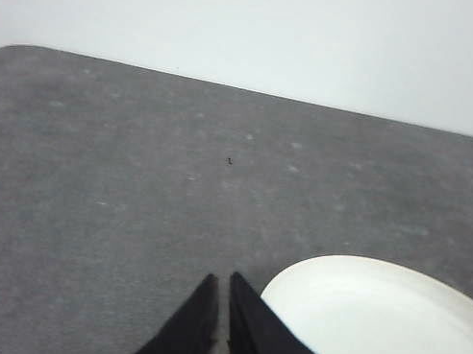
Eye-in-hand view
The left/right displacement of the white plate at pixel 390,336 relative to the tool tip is 11 cm to the right.
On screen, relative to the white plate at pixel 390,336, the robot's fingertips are higher.
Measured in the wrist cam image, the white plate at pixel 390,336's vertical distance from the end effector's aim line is 14 cm down.
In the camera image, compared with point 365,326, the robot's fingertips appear higher.
